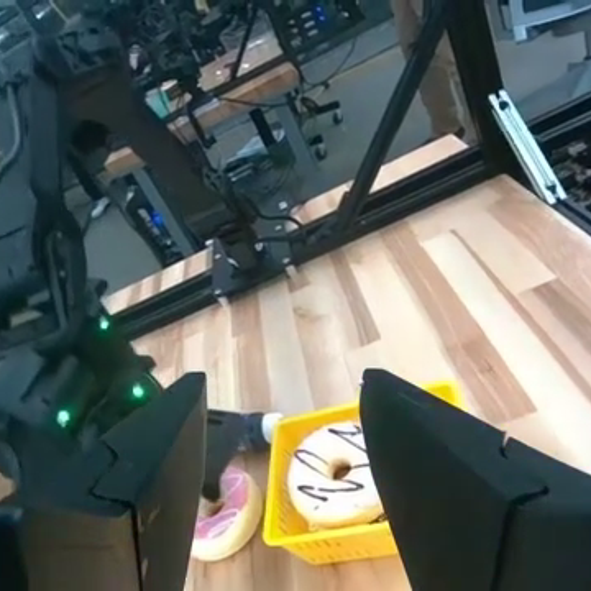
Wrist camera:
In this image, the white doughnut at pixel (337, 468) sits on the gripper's right.
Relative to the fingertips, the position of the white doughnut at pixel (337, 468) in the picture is lower.
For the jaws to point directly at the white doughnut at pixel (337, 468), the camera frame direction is down.
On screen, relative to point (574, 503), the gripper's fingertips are higher.
